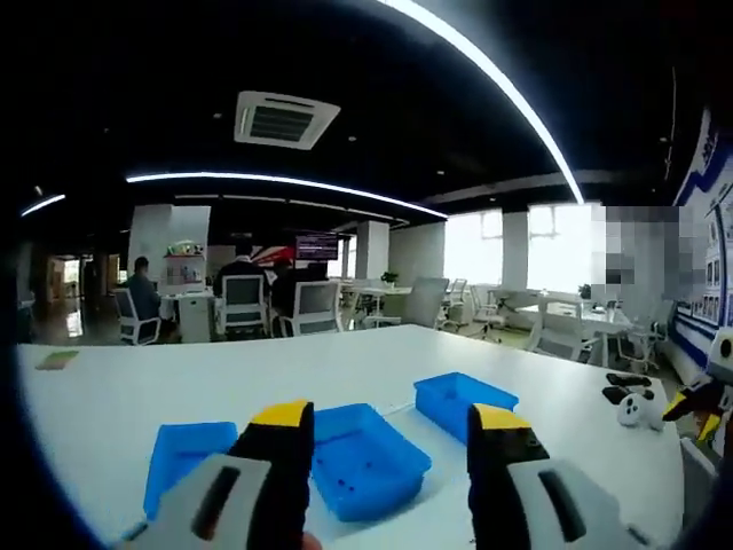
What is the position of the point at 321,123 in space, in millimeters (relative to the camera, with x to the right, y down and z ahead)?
(-611, -1703, 1844)

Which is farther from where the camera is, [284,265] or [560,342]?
[284,265]

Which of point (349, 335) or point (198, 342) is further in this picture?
point (198, 342)

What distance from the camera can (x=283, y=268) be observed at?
7.243 feet

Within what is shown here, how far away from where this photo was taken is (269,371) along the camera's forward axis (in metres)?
0.567

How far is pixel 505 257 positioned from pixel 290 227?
476.6 cm

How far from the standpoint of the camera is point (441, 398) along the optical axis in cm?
37.5

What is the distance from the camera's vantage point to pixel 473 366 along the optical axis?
67.4cm

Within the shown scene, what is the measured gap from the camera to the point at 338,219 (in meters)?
5.278

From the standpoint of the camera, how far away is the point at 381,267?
5.516m

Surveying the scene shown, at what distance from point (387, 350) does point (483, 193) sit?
4.068 m

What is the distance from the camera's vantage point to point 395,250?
582.8 centimetres

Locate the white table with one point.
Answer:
[103, 401]

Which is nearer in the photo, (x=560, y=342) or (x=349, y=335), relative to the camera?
(x=349, y=335)

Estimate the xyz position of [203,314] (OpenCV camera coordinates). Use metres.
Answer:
(-2.148, 0.197, 2.281)

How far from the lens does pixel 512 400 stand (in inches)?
14.00

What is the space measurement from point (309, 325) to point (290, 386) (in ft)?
5.738

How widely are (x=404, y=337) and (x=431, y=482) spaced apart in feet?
2.551
